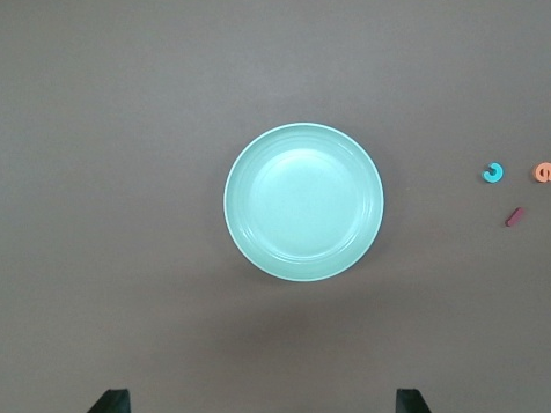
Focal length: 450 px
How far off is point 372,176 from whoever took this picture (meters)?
Approx. 0.551 meters.

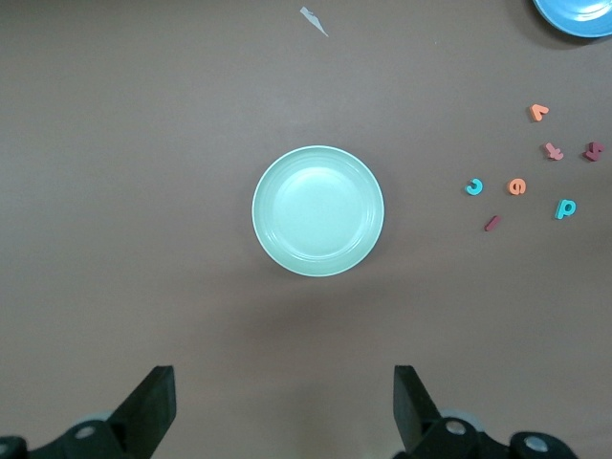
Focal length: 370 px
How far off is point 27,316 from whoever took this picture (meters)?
Approx. 0.599 meters.

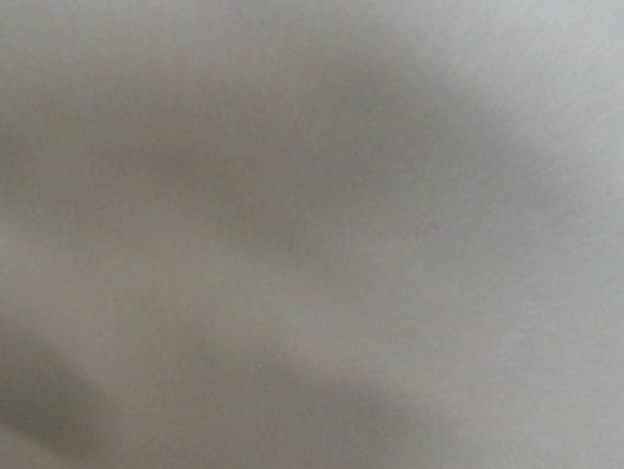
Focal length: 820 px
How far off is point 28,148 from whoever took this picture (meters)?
Approx. 0.152 meters.

